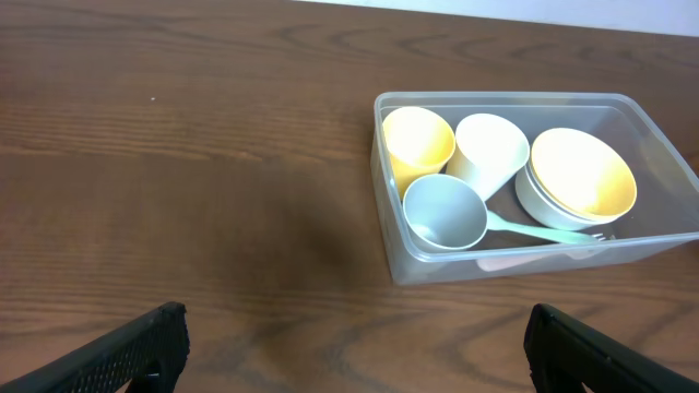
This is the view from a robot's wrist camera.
How far sideways must you move the gripper to be aligned with the container at [659, 225] (metres)? Answer: 0.33 right
how far do I still have to push forward to be even with the container at [659, 225]
Answer in metres. Answer: 0.25
